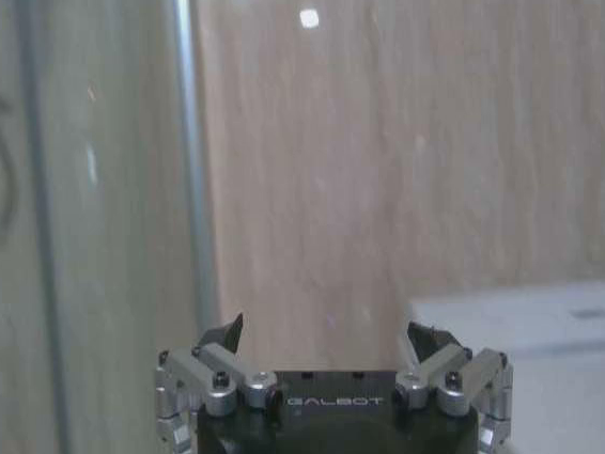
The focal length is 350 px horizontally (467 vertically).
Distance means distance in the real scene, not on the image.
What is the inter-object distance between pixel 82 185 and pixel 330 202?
20.57 inches

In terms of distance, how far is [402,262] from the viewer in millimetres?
673

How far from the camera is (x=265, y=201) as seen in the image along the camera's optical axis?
2.290ft

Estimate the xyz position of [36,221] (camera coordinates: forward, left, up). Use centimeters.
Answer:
(75.1, 56.5, 0.9)

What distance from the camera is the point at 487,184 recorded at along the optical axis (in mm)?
670

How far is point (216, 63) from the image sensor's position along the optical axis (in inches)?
28.13

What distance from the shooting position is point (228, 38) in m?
0.71

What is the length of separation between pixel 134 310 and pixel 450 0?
0.77 meters

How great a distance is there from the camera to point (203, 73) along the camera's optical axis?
0.71m

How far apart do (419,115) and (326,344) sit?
1.260ft

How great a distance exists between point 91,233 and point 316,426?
2.557ft

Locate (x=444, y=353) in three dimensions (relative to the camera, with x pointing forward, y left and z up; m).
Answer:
(0.136, -0.056, -0.037)

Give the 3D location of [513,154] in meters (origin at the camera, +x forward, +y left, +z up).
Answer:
(0.667, -0.412, 0.107)

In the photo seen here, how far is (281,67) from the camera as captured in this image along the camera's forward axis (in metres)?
0.70

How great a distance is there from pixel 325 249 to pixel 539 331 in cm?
37.7

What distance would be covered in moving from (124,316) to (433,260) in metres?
0.60

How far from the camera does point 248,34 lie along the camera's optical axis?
0.71 m

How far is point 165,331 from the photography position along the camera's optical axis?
685 mm
